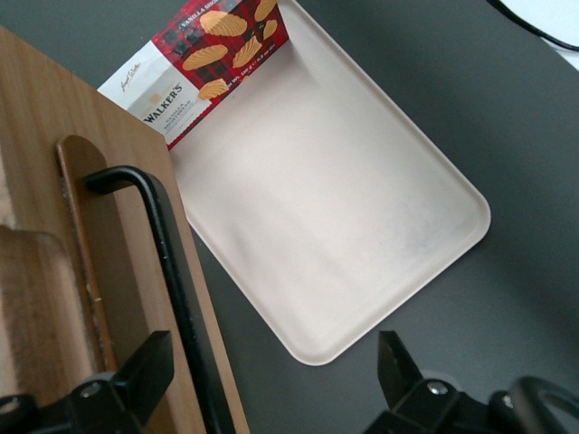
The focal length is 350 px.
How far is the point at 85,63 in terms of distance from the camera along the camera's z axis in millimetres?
468

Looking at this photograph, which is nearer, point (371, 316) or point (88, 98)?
point (88, 98)

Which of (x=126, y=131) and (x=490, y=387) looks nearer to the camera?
(x=126, y=131)

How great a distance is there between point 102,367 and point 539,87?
1.514ft

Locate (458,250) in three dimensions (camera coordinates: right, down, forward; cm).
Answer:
(17.7, 3.5, 37.3)

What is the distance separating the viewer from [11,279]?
0.123 metres

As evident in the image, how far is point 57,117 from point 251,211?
256 millimetres

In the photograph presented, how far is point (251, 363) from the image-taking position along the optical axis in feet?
1.331

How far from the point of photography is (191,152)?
1.414ft

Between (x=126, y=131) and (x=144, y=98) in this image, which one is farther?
(x=144, y=98)

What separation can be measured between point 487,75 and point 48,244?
431mm

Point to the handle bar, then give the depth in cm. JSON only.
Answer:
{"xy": [173, 271], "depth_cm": 16.6}

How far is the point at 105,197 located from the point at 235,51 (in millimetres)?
258

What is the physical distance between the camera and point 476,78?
384 millimetres

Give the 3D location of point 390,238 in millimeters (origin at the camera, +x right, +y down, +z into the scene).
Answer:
(107, 23, 387)

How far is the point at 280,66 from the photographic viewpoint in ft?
1.376

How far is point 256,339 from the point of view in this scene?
1.334 ft

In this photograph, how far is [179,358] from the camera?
193 millimetres
